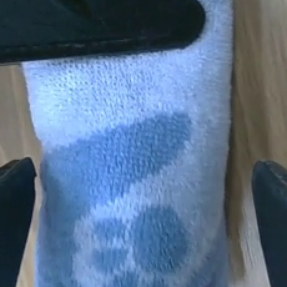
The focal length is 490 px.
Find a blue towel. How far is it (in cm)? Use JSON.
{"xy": [134, 221], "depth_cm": 13.8}
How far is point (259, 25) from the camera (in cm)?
16.7
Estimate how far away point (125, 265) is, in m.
0.14
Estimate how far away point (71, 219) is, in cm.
14.3
